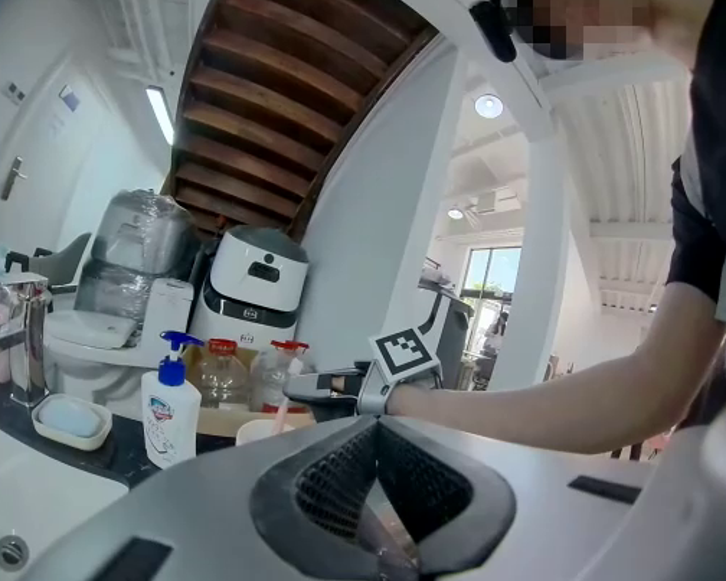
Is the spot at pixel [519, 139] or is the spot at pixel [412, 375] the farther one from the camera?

The spot at pixel [519, 139].

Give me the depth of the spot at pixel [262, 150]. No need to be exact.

1525 mm.

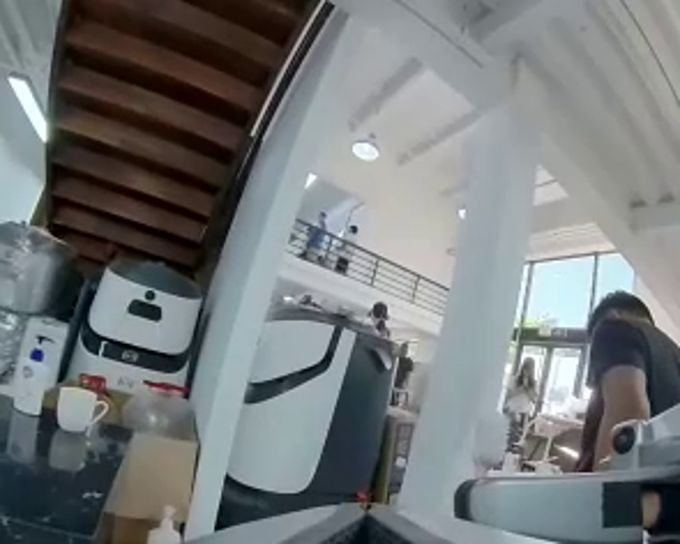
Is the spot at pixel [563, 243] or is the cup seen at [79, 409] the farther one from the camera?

The spot at pixel [563, 243].

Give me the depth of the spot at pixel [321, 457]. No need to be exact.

1358 mm.

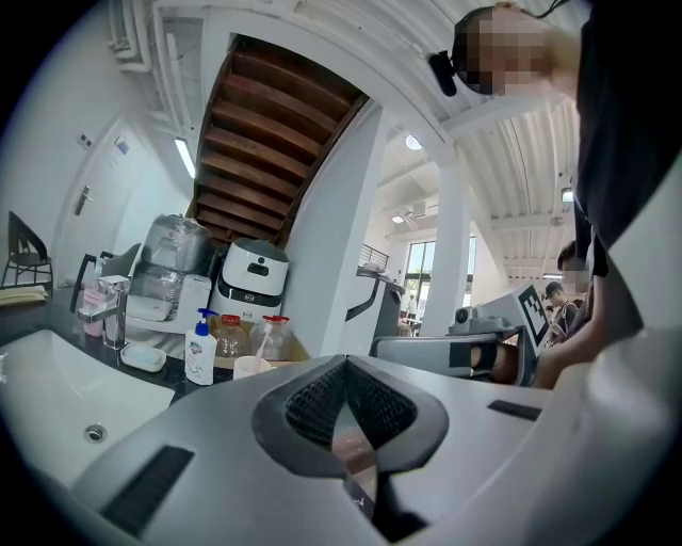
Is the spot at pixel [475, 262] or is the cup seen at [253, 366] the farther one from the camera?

The spot at pixel [475, 262].

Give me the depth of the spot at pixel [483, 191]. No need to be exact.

1664 mm.

